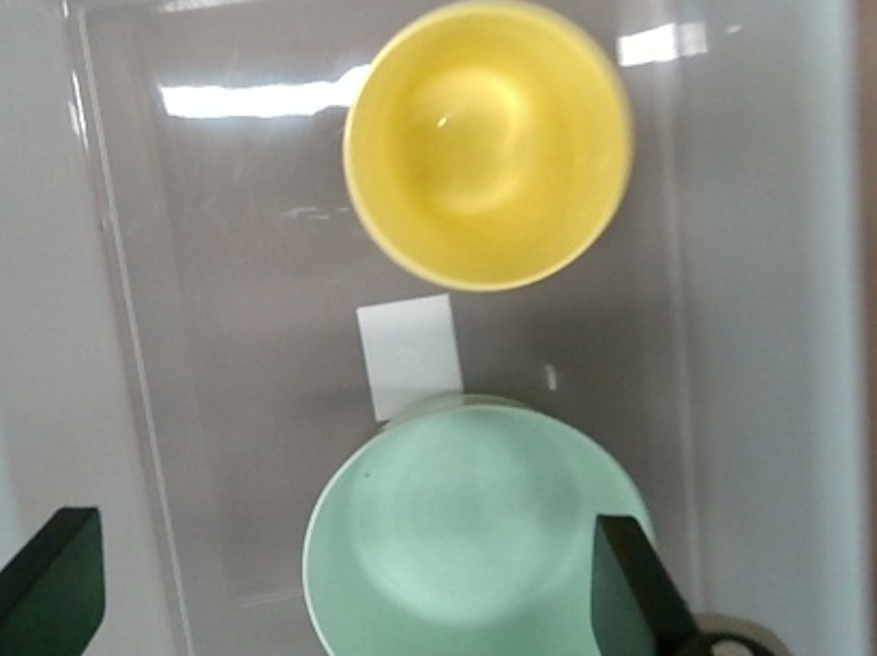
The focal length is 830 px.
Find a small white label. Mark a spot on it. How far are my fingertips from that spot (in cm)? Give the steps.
Where the fingertips would meet: pixel (351, 561), depth ≈ 16.4 cm
Small white label: pixel (408, 359), depth ≈ 32.1 cm
Forward = object depth − fingertip depth = 32.1 − 16.4 = 15.7 cm
Right of the fingertips ≈ 1.2 cm
Down from the fingertips ≈ -1.9 cm
Distance = √(forward² + right² + down²) = √(15.7² + 1.2² + (-1.9)²) = 15.9 cm
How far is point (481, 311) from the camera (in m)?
0.32
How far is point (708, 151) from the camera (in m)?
0.30
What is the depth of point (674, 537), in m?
0.33
